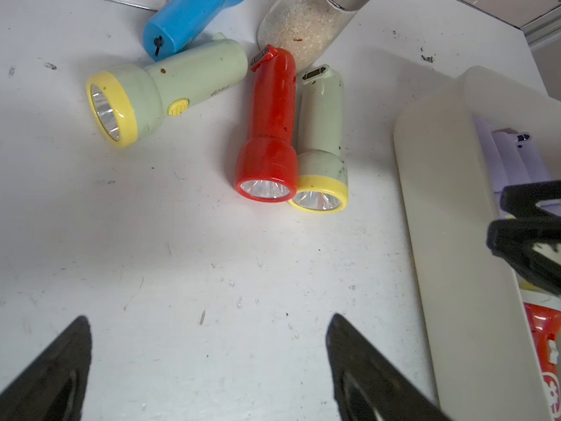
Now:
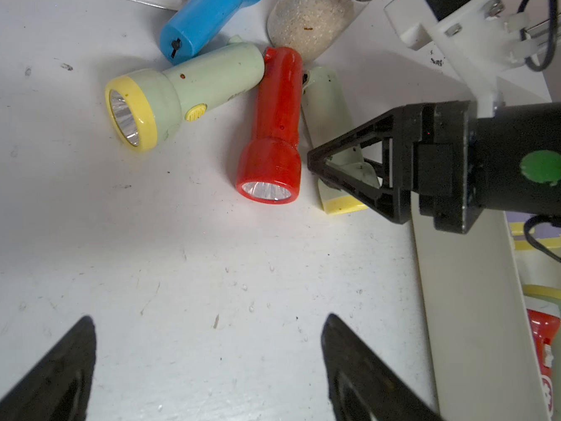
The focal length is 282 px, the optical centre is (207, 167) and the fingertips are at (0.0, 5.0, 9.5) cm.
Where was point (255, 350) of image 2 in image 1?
[244, 347]
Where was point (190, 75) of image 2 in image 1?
[170, 70]
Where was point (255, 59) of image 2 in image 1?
[237, 54]
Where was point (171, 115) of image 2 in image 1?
[151, 109]
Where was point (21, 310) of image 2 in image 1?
[1, 305]
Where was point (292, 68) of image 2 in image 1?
[285, 70]
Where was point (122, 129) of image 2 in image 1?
[104, 125]
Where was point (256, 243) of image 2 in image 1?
[244, 238]
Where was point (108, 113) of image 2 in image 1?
[91, 110]
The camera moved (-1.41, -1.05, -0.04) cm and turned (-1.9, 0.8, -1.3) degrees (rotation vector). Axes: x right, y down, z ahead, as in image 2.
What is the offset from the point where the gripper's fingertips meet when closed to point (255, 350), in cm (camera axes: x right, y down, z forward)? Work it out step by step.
Match in image 1: (244, 347)
Lens distortion: small
With the camera's turn undone = (244, 347) rotated by (1.9, -0.8, 1.3) degrees = (235, 335)
Parallax in x = 235 - 255 = -20 px
Pixels from centre = 235 - 207 = 28 px
Depth = (focal length * move right - pixels from centre * move ahead) / parallax = (282 * (-1.41) - 28 * (-0.04)) / (-20) = (-397.62 - (-1.12)) / (-20) = -396.5 / (-20) = 19.8 cm
Right of the camera ~ 3.4 cm
Down from the camera ~ 12.1 cm
From the fingertips = (right, down, depth) - fingertips = (3.4, 12.1, 19.8) - (0.0, 5.0, 9.5) = (3.4, 7.1, 10.3) cm
Would the fingertips close on that exact spot? no
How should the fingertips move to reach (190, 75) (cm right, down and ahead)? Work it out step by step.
Match in image 1: (170, 70)
Lens distortion: small
With the camera's turn undone = (170, 70) rotated by (1.9, -0.8, 1.3) degrees = (168, 58)
Parallax in x = 168 - 190 = -22 px
Pixels from centre = 168 - 207 = -39 px
Depth = (focal length * move right - pixels from centre * move ahead) / parallax = (282 * (-1.41) - (-39) * (-0.04)) / (-22) = (-397.62 - 1.56) / (-22) = -399.18 / (-22) = 18.1 cm
Right of the camera ~ -1.1 cm
Down from the camera ~ -5.5 cm
From the fingertips = (right, down, depth) - fingertips = (-1.1, -5.5, 18.1) - (0.0, 5.0, 9.5) = (-1.1, -10.5, 8.6) cm
Would the fingertips close on that exact spot? no
